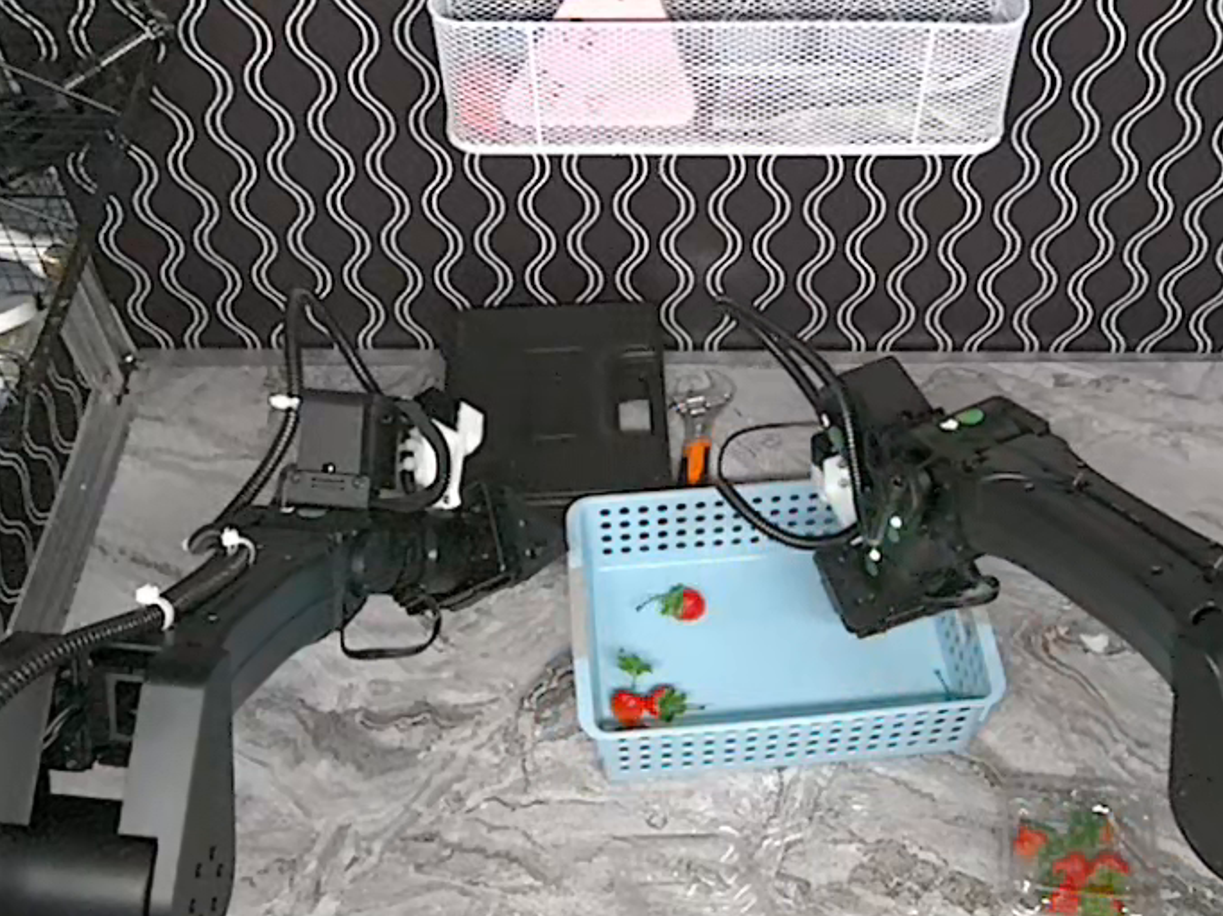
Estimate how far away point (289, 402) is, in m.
0.79
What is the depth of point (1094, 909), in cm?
89.0
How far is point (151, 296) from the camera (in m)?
1.22
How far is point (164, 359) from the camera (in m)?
1.26
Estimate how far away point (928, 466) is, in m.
0.74
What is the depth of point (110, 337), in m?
1.22
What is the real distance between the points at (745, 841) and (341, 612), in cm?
35.6
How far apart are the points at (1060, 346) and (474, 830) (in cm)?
71.0
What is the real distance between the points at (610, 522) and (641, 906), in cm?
28.8
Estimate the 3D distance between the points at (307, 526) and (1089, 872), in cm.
56.0
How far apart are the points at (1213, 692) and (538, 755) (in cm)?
53.7
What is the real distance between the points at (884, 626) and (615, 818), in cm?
23.4
